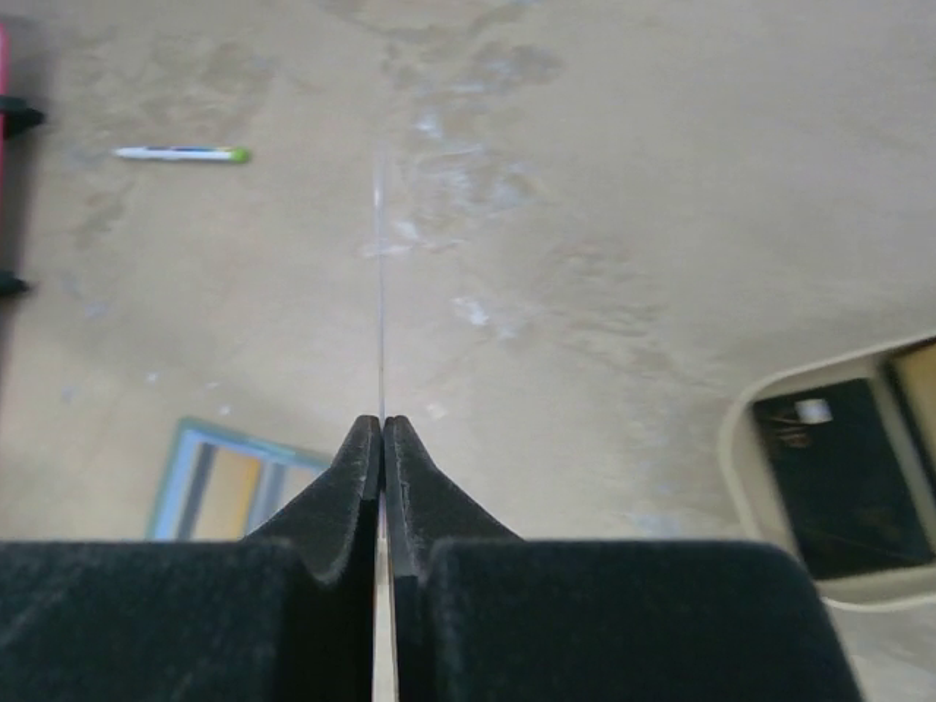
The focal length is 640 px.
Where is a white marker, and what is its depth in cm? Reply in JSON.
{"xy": [233, 154], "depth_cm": 46.8}
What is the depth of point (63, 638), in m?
0.031
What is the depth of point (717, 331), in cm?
32.9
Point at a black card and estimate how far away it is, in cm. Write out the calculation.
Position in the image: (857, 527)
Edges: (810, 391), (872, 570)
Size in the image = sqrt((872 - 810)^2 + (570 - 391)^2) = 189 px
Physical size ≈ 8.3 cm
Distance from the camera = focal length * physical size / size in the image = 640 * 8.3 / 189 = 28.1 cm
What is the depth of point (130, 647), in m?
0.030
